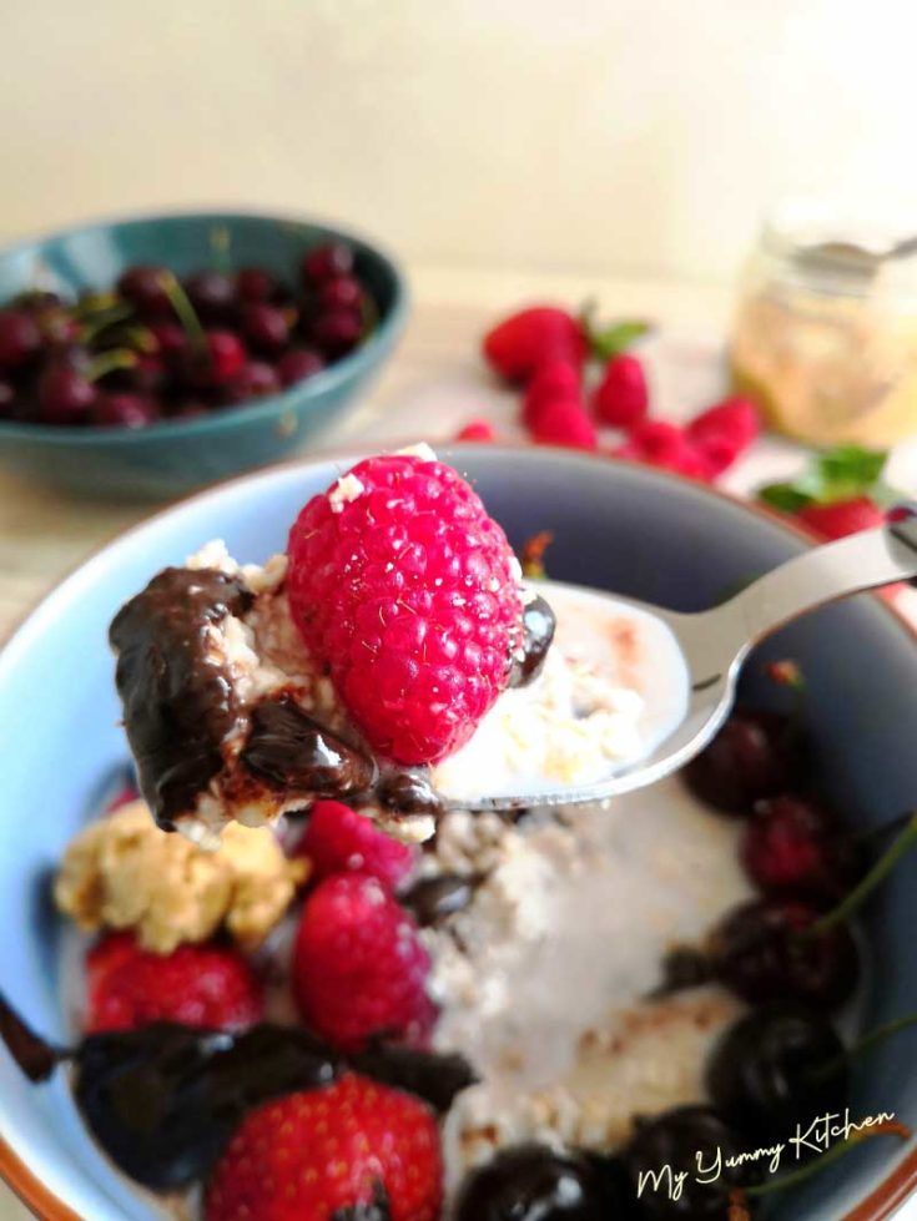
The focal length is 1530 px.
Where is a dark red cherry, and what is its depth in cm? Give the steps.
Pixel: (782, 954)
Edges: (710, 936), (858, 973)
Apparent span = √((858 − 710)² + (973 − 936)²) = 153 px
Physical span ≈ 1.7 cm
Depth = focal length × physical span / apparent span = 1530 × 1.7 / 153 = 17.0 cm
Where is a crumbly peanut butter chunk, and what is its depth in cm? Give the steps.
Pixel: (174, 881)
Edges: (59, 873), (293, 891)
Apparent span = √((293 − 59)² + (891 − 873)²) = 235 px
Physical span ≈ 2.7 cm
Depth = focal length × physical span / apparent span = 1530 × 2.7 / 235 = 17.6 cm
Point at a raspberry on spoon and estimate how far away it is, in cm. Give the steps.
Pixel: (407, 601)
Edges: (374, 459), (439, 758)
Apparent span = √((439 − 374)² + (758 − 459)²) = 306 px
Physical span ≈ 2.9 cm
Depth = focal length × physical span / apparent span = 1530 × 2.9 / 306 = 14.5 cm
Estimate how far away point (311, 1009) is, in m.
0.174
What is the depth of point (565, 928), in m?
0.184
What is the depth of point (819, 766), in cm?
19.3
